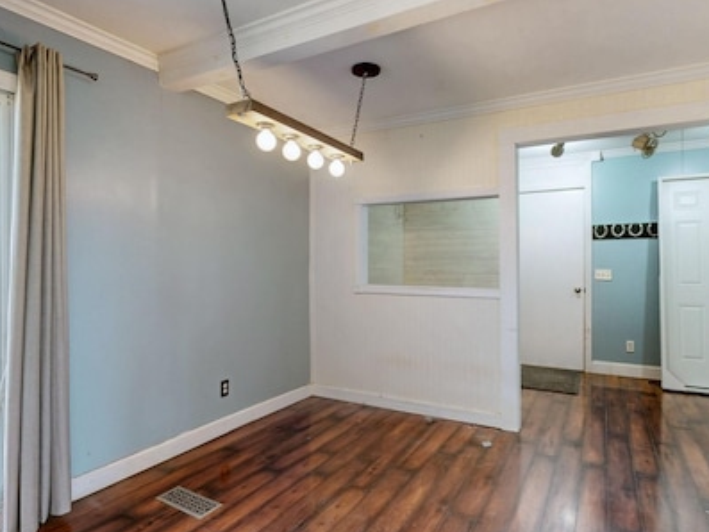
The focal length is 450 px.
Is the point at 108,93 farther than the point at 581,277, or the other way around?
the point at 581,277

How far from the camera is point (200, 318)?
3.11 m

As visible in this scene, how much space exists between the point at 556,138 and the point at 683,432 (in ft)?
7.65

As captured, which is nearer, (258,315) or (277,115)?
(277,115)

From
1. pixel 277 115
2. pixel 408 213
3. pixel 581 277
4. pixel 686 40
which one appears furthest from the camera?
pixel 581 277

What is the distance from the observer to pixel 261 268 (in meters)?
3.65

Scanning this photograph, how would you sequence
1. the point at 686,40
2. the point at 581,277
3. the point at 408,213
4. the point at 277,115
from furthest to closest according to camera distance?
the point at 581,277, the point at 408,213, the point at 686,40, the point at 277,115

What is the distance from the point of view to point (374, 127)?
389 cm

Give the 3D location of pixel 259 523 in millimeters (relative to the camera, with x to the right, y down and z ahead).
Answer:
(-455, 1241, 2183)

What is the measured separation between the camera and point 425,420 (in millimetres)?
3583

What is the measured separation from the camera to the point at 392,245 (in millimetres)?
4005

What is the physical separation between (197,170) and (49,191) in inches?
41.3

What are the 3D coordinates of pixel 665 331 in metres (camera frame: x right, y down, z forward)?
(3.01, 0.63, 4.30)

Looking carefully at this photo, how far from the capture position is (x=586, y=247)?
4.87 meters

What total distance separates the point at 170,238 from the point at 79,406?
108 centimetres

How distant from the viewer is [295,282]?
405 cm

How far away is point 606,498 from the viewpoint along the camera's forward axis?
2369 millimetres

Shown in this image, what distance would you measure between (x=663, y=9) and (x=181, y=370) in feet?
11.0

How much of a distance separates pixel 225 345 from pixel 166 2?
2.18m

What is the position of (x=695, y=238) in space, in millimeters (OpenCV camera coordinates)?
(3259, -267, 4232)

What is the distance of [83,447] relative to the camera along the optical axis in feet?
8.00

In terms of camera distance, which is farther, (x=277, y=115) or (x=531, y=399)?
(x=531, y=399)

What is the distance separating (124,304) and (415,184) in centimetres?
234
